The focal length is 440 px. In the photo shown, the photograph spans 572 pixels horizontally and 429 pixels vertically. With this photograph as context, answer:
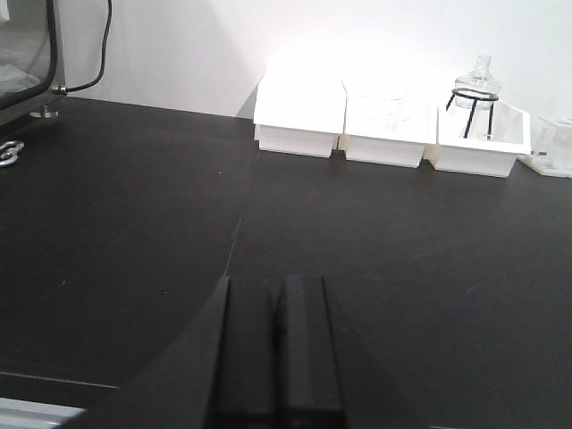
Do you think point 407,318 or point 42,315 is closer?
point 42,315

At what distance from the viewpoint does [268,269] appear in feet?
1.476

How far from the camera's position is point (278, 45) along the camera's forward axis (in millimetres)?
910

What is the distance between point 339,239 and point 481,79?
0.471 meters

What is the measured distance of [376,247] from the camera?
51.7 cm

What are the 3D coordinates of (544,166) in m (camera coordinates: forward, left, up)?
(0.843, -0.515, 0.056)

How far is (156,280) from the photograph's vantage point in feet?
1.364

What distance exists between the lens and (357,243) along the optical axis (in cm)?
51.9

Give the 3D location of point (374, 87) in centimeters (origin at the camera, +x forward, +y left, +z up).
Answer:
(91.6, -20.8, 22.5)

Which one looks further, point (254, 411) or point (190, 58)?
point (190, 58)

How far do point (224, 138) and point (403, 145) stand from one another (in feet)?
1.069

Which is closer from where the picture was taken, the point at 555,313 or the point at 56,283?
the point at 56,283

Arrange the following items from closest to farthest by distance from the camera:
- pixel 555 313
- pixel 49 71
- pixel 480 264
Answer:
pixel 555 313 < pixel 480 264 < pixel 49 71

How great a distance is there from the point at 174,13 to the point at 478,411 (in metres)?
0.850

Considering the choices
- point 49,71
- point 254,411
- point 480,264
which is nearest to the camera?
point 254,411

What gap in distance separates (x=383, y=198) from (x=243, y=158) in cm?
24.2

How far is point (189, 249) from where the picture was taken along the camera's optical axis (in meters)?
0.469

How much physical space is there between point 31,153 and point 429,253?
0.582 metres

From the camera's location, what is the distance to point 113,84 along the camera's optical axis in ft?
3.172

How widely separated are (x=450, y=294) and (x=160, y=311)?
0.921 ft

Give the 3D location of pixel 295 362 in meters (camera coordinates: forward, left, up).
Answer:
(0.081, -0.004, -0.031)

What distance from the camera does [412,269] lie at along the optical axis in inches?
18.85

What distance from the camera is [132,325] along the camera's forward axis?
14.18 inches
